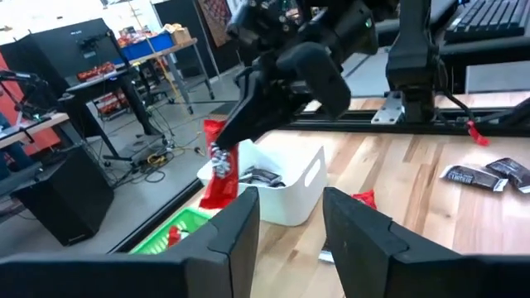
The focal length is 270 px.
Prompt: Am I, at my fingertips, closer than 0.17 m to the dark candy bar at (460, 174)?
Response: no

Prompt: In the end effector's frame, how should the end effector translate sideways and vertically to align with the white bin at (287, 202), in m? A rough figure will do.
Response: 0.02 m to the right; 0.14 m down

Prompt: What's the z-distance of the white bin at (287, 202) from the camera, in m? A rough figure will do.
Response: about 0.38 m

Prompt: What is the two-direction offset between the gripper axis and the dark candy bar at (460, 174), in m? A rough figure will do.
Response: 0.27 m to the right; 0.11 m down

